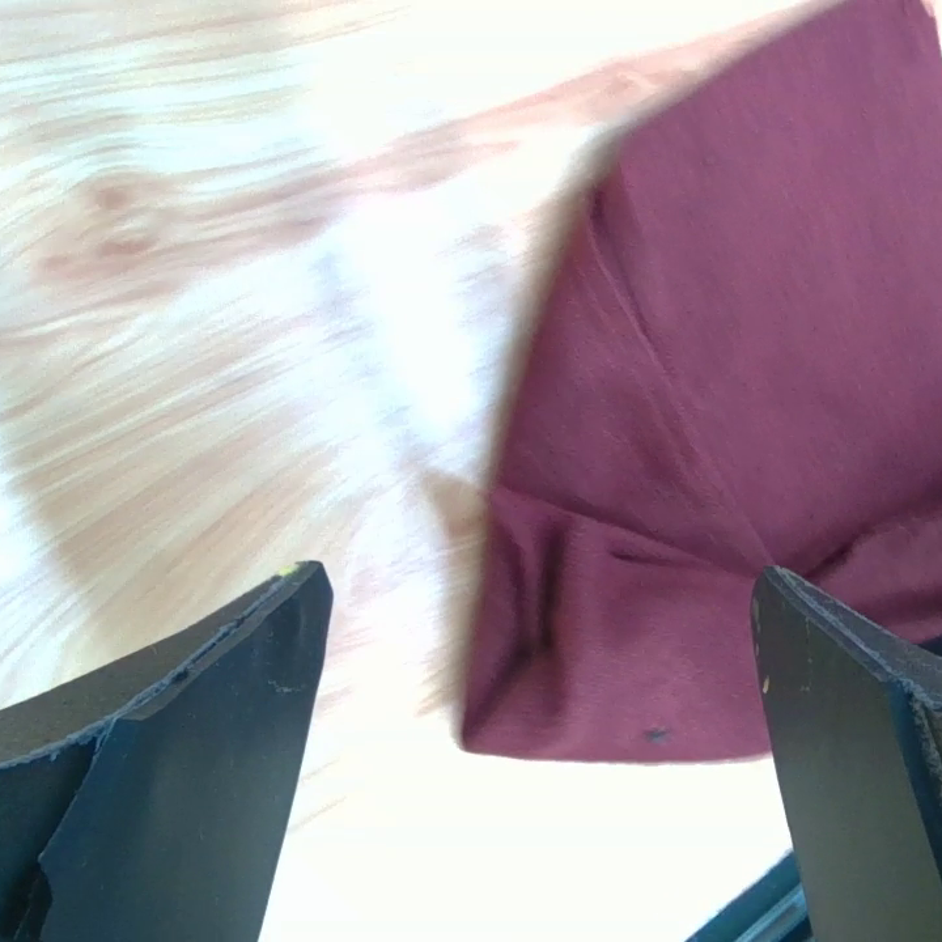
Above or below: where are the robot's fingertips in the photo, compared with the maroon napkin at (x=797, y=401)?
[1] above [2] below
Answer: 2
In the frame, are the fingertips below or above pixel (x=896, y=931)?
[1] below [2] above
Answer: 2
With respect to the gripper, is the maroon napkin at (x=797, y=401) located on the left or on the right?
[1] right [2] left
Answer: 1
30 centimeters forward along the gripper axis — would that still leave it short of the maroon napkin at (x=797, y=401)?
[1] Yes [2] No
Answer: 2
